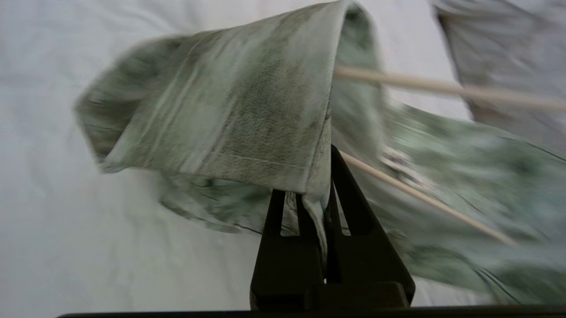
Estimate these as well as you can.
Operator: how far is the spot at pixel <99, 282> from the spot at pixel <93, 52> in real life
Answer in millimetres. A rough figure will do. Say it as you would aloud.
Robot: three hundred one millimetres
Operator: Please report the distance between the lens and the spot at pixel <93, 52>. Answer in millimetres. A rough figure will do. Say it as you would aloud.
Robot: three hundred eighty-seven millimetres
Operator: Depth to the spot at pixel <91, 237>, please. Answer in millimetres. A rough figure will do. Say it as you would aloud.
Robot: three hundred forty-nine millimetres
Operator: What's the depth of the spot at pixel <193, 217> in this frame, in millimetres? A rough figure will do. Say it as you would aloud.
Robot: three hundred ninety-seven millimetres
